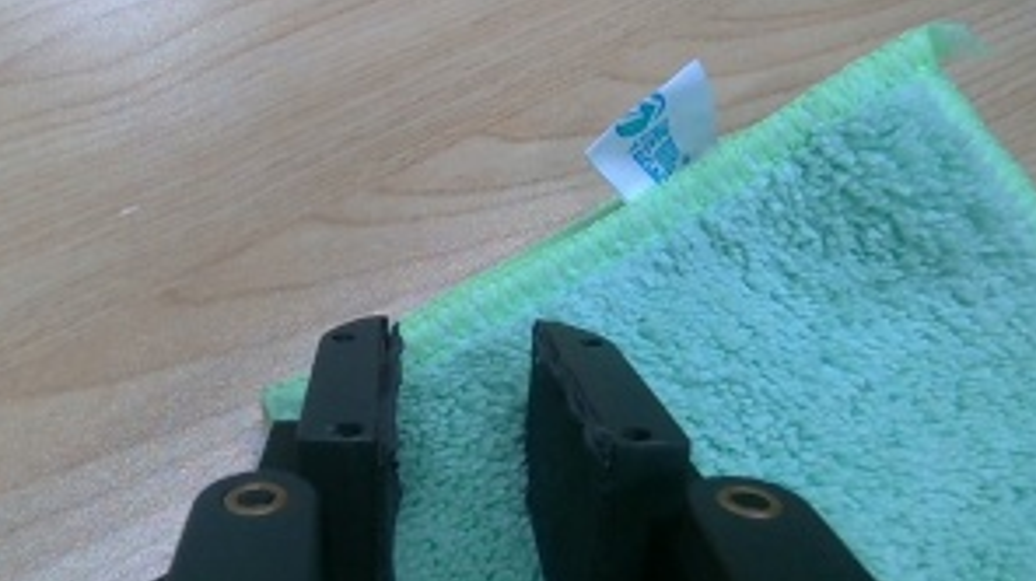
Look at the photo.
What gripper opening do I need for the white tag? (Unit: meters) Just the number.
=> 0.011
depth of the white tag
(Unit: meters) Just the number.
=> 0.117
